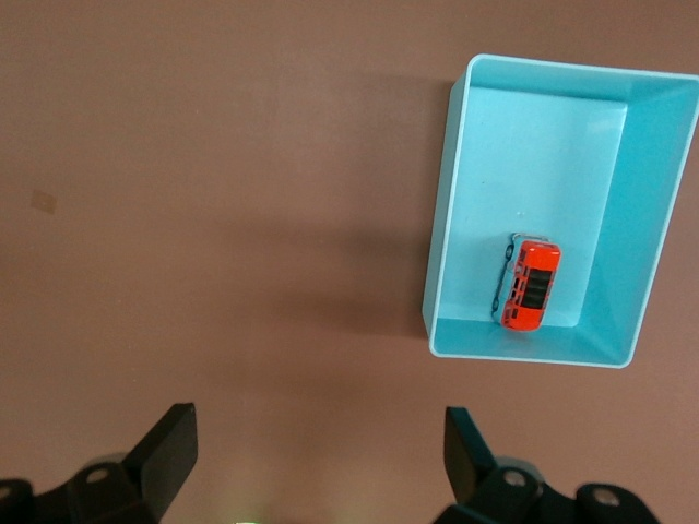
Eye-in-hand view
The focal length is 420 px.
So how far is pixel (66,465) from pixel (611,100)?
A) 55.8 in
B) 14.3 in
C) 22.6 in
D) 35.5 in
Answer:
D)
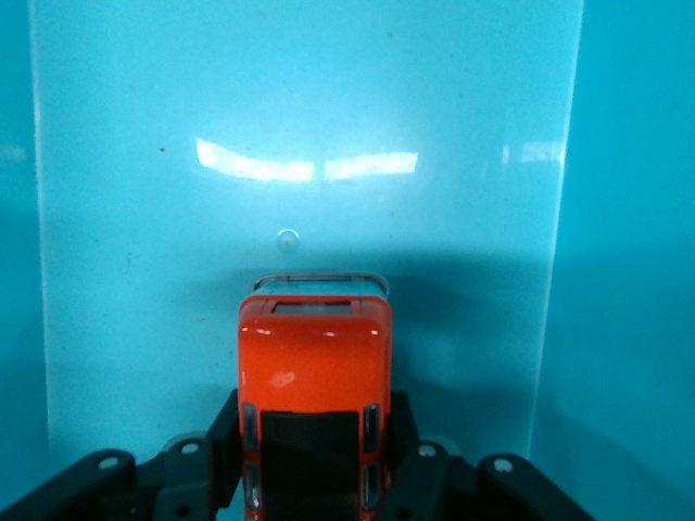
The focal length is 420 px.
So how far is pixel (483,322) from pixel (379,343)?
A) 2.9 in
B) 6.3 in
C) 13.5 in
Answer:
A)
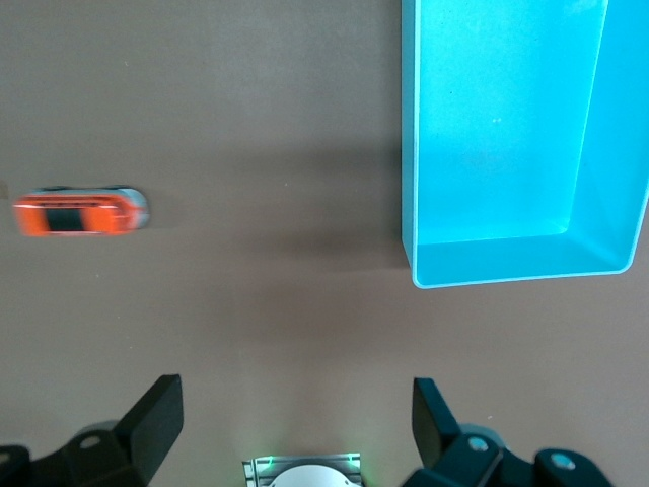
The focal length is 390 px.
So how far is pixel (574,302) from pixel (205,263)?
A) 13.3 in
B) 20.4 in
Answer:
B)
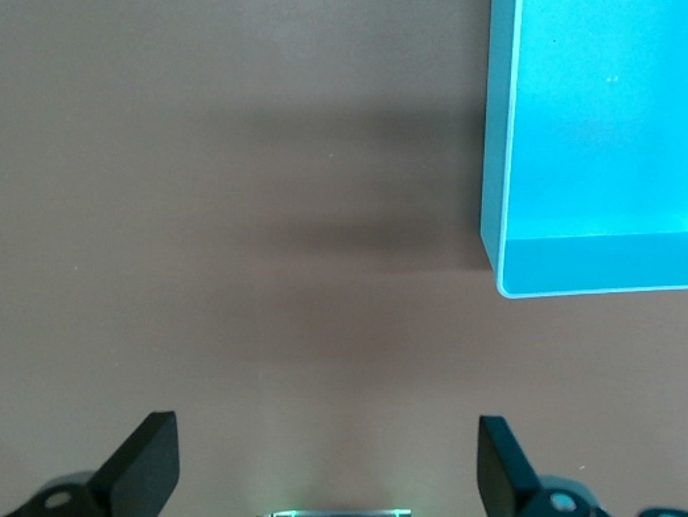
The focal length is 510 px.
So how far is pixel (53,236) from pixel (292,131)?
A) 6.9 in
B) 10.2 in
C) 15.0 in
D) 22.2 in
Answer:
B)
